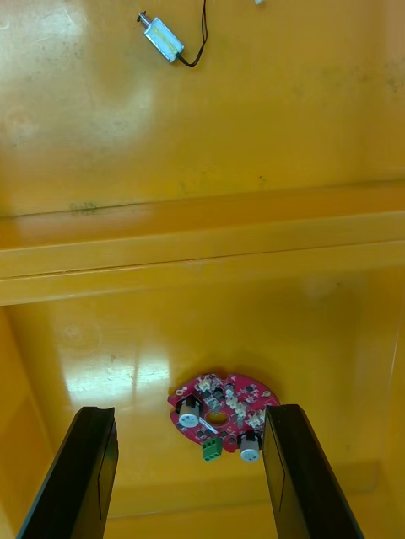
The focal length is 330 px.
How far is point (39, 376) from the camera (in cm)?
26.6
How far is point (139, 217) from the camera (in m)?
0.197
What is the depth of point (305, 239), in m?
0.166
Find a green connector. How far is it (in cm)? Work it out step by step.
Pixel: (214, 448)
Opposite edges: (202, 449), (221, 449)
Span in the image = 221 − 202 = 19 px
True span ≈ 1.6 cm
Distance = focal length × true span / span in the image = 330 × 1.6 / 19 = 27.8 cm
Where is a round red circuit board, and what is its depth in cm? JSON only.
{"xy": [240, 405], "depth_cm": 26.4}
